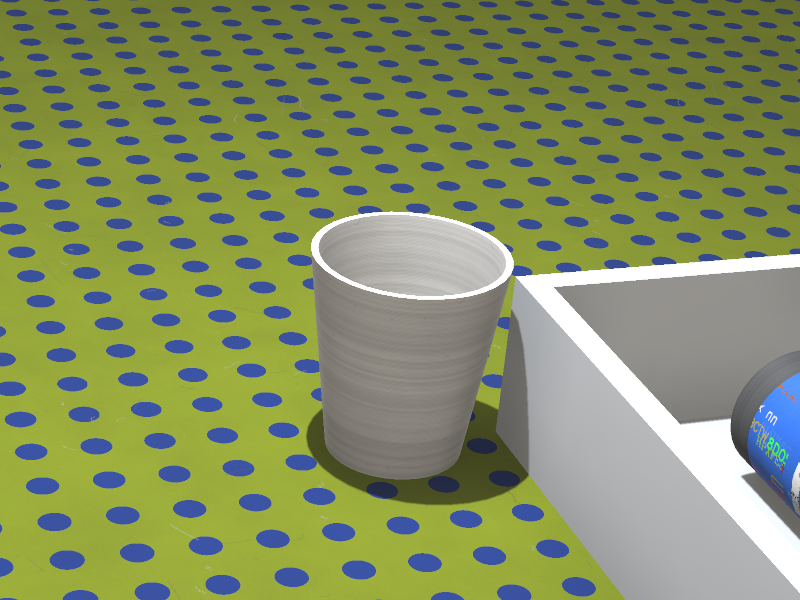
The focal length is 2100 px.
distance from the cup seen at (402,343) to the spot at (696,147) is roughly 455 millimetres
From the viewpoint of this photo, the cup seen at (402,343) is 831 millimetres away.
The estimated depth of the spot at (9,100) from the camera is 1205 millimetres.
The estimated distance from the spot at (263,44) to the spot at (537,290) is 506 millimetres.
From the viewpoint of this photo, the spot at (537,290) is 870 millimetres away.
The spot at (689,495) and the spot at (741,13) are 788 millimetres apart.
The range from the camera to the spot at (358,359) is 842 millimetres.
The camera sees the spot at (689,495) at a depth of 750 millimetres.
